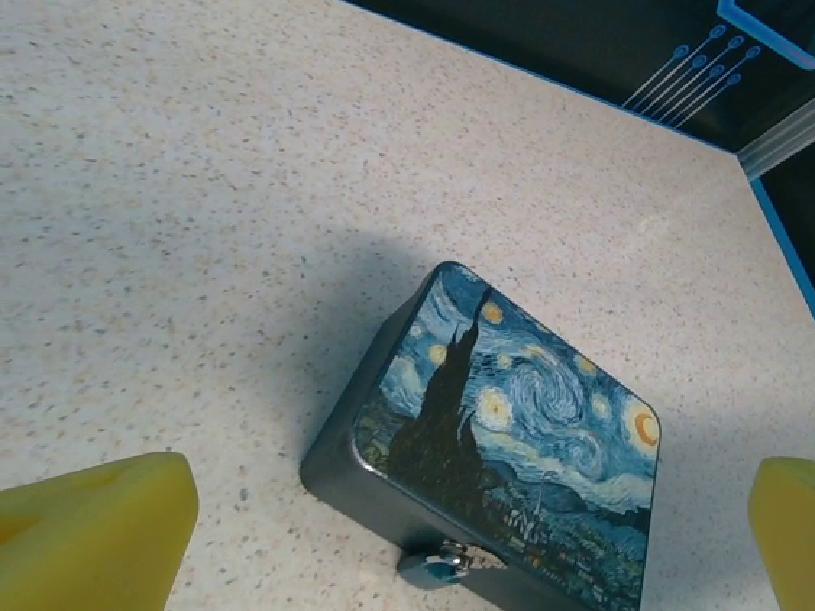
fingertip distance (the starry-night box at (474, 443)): 18 centimeters.
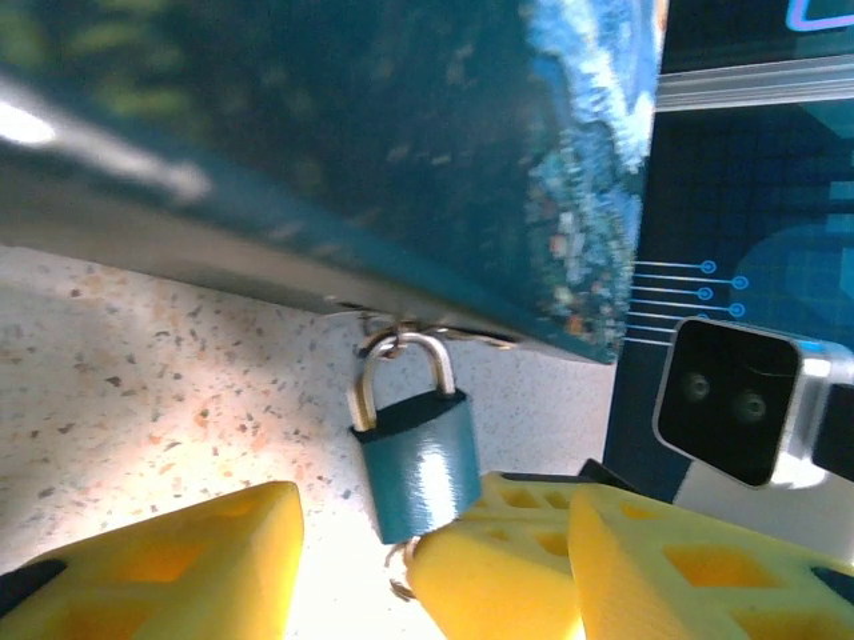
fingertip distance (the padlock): 1 centimeter.
